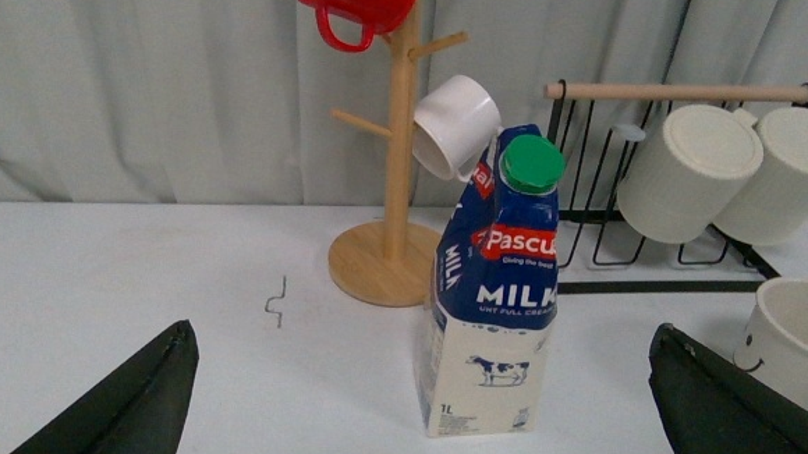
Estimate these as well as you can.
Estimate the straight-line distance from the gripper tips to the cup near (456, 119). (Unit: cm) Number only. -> 38.7
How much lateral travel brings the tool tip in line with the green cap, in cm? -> right: 7.9
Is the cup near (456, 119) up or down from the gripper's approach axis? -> down
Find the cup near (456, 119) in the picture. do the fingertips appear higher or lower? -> lower
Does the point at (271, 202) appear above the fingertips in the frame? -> yes
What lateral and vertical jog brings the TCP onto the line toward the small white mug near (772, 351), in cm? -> right: 25.9, then down: 19.1
